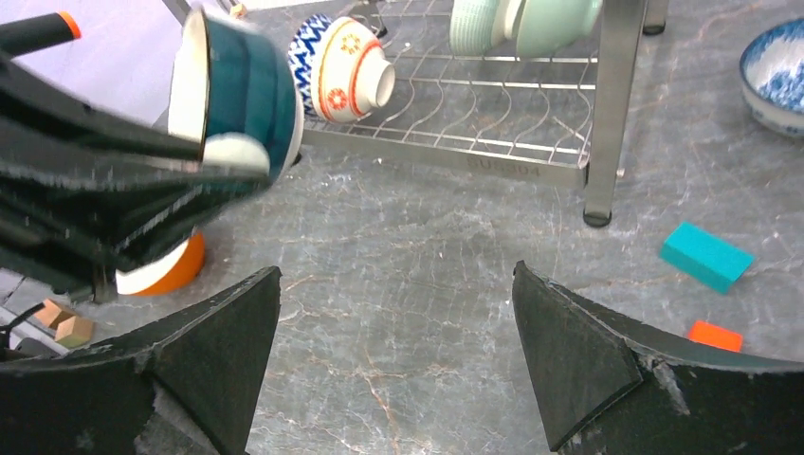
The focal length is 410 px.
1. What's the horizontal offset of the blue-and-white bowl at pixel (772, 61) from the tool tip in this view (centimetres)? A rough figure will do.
Probably 32 cm right.
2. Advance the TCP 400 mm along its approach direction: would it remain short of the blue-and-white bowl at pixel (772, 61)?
no
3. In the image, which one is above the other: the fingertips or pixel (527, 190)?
In the image, pixel (527, 190) is above the fingertips.
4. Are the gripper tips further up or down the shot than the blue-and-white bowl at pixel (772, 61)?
The gripper tips are further down in the shot.
